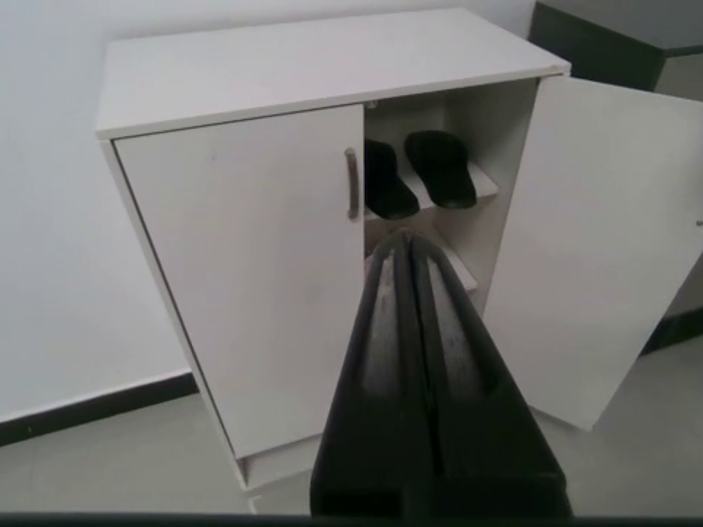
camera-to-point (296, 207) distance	0.53m.
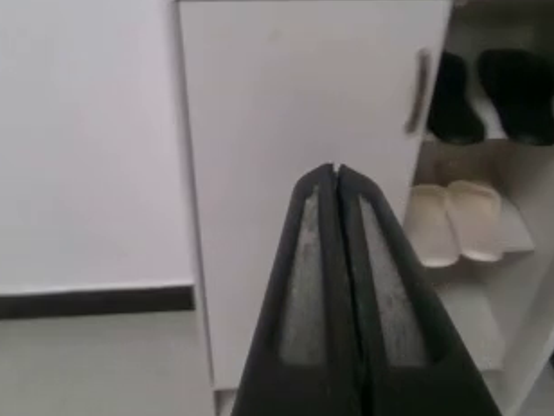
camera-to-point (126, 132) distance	0.89m.
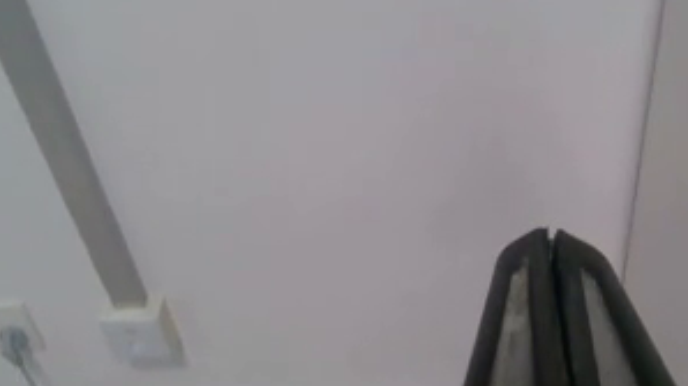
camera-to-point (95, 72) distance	0.75m.
